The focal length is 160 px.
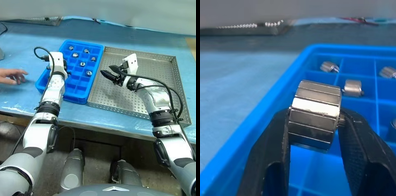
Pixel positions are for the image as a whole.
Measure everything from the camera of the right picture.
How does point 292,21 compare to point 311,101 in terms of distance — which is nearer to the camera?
point 311,101

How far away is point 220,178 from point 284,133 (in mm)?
65

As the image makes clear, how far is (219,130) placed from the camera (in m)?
0.21

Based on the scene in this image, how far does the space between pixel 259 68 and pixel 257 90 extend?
8.9cm

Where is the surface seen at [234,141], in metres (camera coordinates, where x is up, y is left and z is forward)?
(-0.033, 0.048, 0.121)

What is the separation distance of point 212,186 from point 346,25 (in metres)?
0.61

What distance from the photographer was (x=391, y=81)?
202mm

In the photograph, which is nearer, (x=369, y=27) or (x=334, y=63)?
(x=334, y=63)

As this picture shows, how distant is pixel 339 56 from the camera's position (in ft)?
0.85

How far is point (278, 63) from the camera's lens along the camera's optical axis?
35.9cm

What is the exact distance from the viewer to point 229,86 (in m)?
0.29

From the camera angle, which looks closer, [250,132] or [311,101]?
[311,101]

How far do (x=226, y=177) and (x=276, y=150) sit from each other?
0.07 m

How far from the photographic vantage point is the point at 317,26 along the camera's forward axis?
0.59 metres

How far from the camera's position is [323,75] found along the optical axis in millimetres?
228

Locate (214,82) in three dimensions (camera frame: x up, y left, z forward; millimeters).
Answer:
(30, 164, 313)

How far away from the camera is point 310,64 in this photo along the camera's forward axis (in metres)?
0.26
